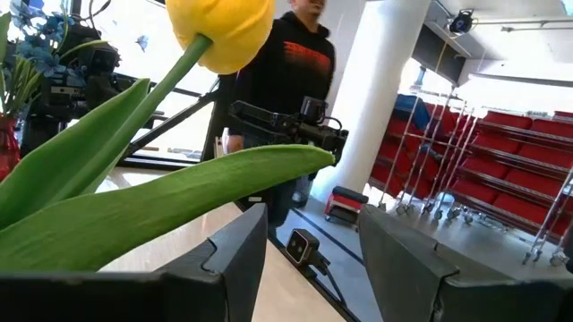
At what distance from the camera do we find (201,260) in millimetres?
62

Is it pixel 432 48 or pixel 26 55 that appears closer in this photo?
pixel 26 55

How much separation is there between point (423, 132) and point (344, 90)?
115.7 cm

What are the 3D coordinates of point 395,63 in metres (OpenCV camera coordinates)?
(1.167, -1.113, 3.179)

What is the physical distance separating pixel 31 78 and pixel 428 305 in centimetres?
58.7

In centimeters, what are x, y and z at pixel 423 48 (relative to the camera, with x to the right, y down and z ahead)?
(192.7, -166.2, 414.8)

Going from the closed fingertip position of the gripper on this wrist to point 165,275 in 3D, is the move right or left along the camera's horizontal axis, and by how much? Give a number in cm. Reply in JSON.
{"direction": "left", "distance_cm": 2.6}

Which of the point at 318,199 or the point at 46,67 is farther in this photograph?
the point at 318,199

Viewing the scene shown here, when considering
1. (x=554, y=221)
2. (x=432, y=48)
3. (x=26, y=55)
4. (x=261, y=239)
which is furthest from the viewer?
(x=432, y=48)

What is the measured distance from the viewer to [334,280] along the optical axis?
465 millimetres

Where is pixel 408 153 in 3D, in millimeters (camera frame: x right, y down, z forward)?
(1509, -134, 3656)

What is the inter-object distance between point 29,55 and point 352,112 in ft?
10.307

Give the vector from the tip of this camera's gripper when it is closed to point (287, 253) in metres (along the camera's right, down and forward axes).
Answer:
(-0.013, 0.138, 0.398)

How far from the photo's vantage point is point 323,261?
475 mm

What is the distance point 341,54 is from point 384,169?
5.017 feet

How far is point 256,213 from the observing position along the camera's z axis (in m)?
0.092

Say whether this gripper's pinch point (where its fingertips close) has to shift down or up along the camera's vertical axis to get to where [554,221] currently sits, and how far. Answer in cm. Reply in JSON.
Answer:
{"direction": "down", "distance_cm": 59.4}

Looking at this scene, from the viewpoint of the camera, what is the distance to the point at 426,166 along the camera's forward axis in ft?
12.042

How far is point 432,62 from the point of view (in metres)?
4.226

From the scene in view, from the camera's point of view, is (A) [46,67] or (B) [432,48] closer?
(A) [46,67]

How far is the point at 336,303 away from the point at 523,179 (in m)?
3.843

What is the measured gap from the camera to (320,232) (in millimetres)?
3002

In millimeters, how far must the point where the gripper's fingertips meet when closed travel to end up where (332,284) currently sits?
390

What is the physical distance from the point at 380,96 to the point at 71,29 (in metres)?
3.150

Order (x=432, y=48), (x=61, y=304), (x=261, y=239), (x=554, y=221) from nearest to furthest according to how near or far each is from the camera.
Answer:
(x=61, y=304), (x=261, y=239), (x=554, y=221), (x=432, y=48)

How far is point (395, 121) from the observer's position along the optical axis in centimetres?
362.8

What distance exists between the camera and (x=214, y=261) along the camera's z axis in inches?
2.42
